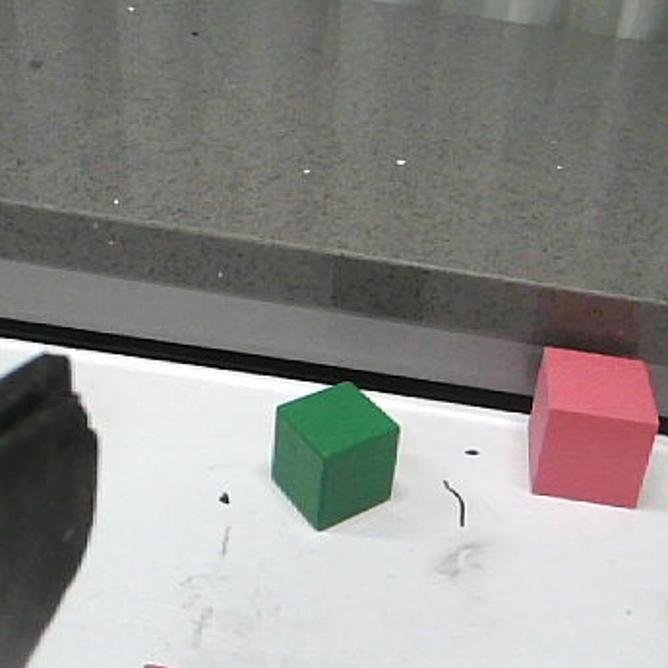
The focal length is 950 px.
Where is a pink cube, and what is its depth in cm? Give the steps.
Location: (593, 417)
Opposite edges: (582, 500), (604, 355)
Size in pixels = sqrt((604 - 582)^2 + (500 - 355)^2) = 147 px
Physical size ≈ 8.3 cm
Depth = focal length * physical size / size in pixels = 950 * 8.3 / 147 = 53.6 cm
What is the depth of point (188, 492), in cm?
50.3
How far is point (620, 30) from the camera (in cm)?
114.2
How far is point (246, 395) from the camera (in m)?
0.58
